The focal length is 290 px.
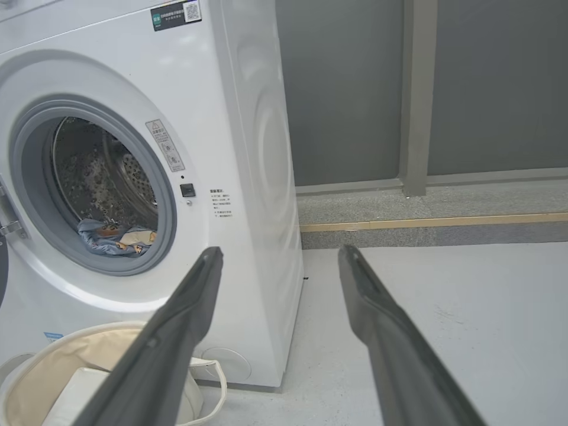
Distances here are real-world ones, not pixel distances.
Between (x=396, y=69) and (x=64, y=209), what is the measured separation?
1152 millimetres

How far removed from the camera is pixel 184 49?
367 mm

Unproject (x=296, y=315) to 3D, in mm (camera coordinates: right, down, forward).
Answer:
(35, 292, 835)

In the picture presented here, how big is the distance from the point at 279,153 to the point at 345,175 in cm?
68.5

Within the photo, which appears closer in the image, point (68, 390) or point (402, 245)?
point (68, 390)

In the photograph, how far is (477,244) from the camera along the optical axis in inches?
41.59

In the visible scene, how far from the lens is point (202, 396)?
0.631m

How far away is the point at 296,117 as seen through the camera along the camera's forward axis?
3.993 feet

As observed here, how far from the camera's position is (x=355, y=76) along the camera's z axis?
1.127m

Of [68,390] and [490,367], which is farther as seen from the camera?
[490,367]

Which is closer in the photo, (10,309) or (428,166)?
(10,309)

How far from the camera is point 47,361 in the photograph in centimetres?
54.9

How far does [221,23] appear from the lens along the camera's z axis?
1.221 feet

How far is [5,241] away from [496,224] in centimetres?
137.3

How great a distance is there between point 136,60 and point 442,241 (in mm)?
1091

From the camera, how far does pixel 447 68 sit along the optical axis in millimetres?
1086

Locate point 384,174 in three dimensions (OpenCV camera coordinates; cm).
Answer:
(43.4, -16.6, 127.1)
